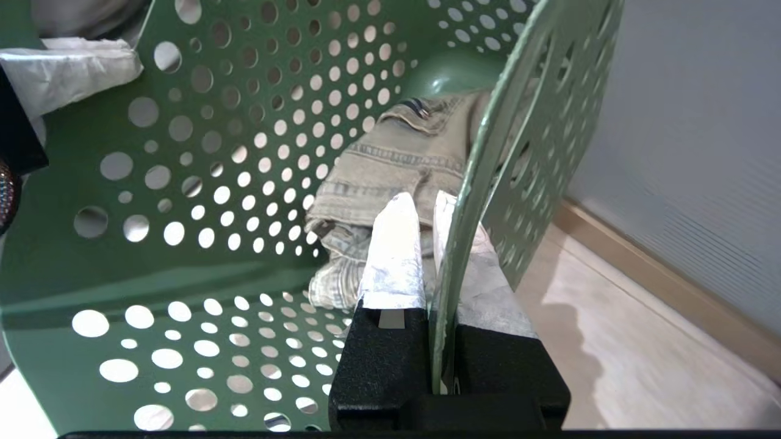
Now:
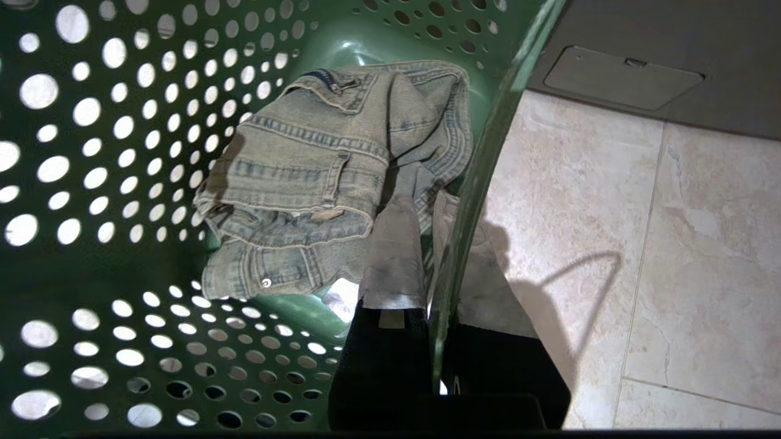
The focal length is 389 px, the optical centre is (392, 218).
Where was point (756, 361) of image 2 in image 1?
out of view
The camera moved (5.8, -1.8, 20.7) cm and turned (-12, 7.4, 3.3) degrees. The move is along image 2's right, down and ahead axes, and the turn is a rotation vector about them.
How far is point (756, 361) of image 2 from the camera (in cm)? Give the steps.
Same point in image 1: out of view, so can't triangulate
Estimated depth ~ 55.4 cm
